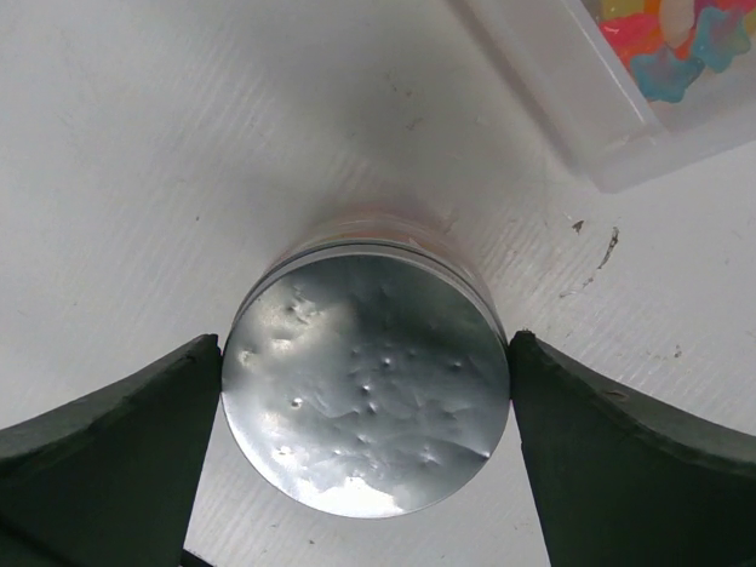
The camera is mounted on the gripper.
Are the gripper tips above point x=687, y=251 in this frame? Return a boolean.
False
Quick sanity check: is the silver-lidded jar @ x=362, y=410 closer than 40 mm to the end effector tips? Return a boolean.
True
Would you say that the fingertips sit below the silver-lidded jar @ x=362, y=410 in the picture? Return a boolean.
False
